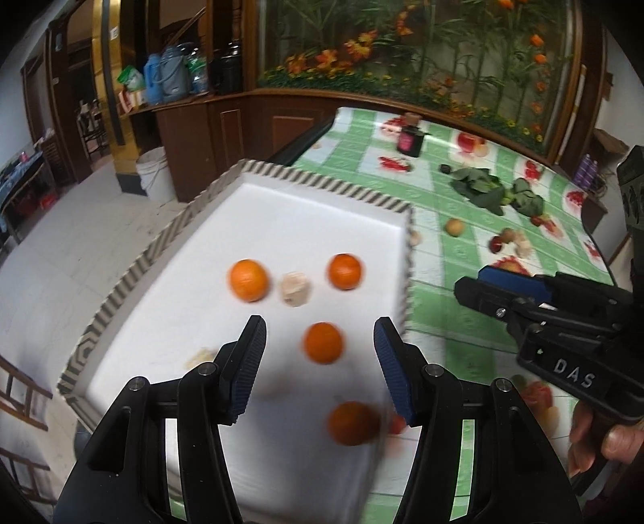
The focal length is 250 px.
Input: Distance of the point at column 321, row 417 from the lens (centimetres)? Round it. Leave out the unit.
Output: 15
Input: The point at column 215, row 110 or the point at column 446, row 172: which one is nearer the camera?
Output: point at column 446, row 172
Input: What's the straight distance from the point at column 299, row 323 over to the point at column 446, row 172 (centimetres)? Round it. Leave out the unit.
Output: 43
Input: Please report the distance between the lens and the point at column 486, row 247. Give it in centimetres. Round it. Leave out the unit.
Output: 29
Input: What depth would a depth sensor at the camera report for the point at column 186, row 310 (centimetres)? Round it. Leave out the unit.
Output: 19
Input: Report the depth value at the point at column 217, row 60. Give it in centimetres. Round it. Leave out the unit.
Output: 91
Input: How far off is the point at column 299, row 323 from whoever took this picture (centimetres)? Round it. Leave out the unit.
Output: 20
